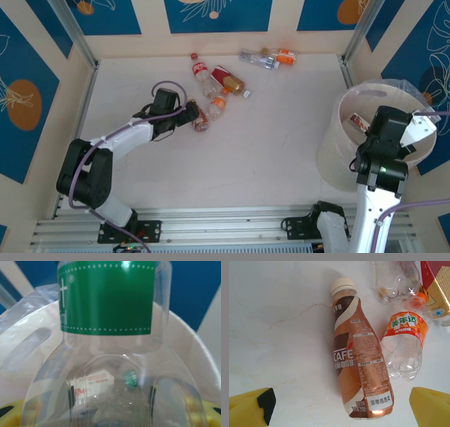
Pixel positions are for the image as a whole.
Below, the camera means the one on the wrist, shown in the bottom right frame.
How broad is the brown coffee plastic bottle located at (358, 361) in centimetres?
5.3 centimeters.
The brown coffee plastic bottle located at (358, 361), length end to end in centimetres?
16.1 centimeters.
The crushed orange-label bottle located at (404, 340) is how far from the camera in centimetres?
17.3 centimeters.
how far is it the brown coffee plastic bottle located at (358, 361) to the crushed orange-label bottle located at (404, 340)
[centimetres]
7.7 centimeters.
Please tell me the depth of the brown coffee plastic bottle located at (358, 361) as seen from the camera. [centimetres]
13.7 centimeters.
